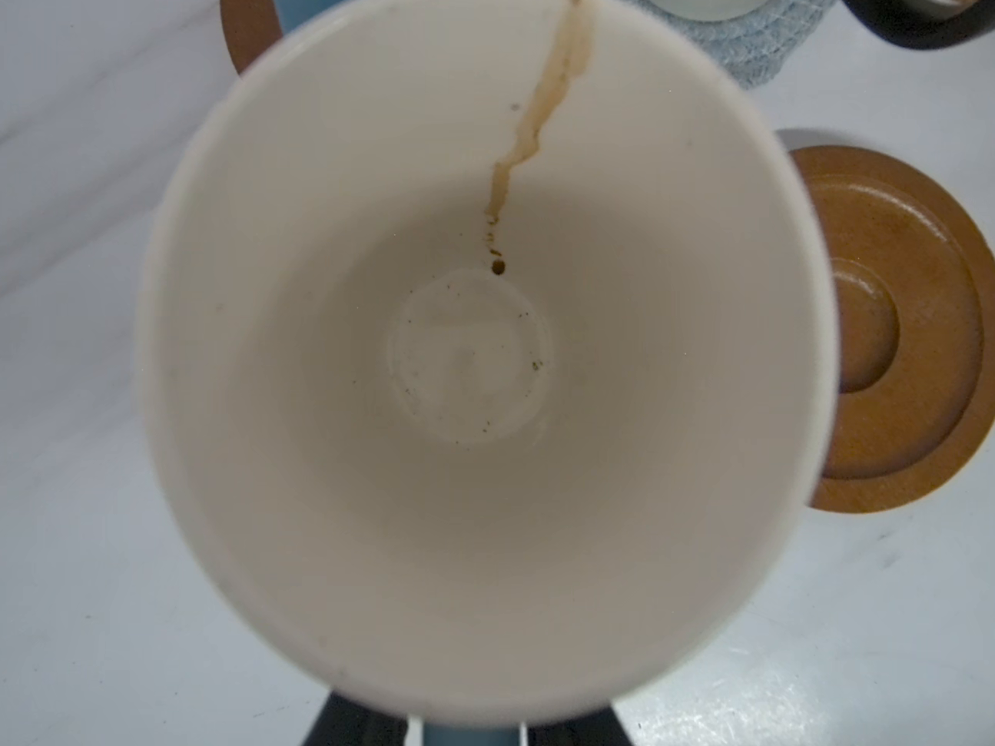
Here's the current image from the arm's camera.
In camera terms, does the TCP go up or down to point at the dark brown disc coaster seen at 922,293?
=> Up
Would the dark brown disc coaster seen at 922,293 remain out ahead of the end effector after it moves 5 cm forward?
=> Yes
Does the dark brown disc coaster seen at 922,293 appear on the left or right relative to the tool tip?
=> Right
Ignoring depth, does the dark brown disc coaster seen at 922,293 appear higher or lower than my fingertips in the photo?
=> Higher
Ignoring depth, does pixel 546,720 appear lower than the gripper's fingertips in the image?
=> Yes
